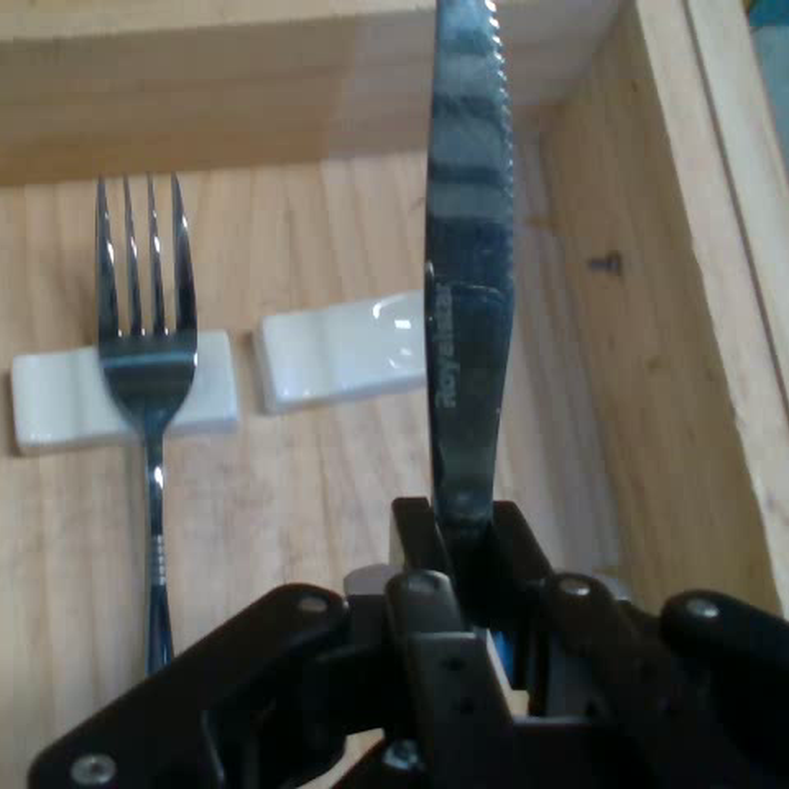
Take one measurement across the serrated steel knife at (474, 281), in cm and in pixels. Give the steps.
True size ≈ 1.4 cm
Opposite edges: (424, 281), (512, 281)
Apparent size = 512 − 424 = 88 px
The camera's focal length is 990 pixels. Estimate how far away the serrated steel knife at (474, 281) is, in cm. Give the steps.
Depth = focal length × true size ÷ apparent size = 990 × 1.4 ÷ 88 = 15.8 cm
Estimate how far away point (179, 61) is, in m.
0.31
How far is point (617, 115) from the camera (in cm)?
32.1
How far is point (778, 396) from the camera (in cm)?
27.5
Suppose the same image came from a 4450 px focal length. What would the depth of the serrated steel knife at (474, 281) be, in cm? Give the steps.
Depth = focal length × true size ÷ apparent size = 4450 × 1.4 ÷ 88 = 70.8 cm
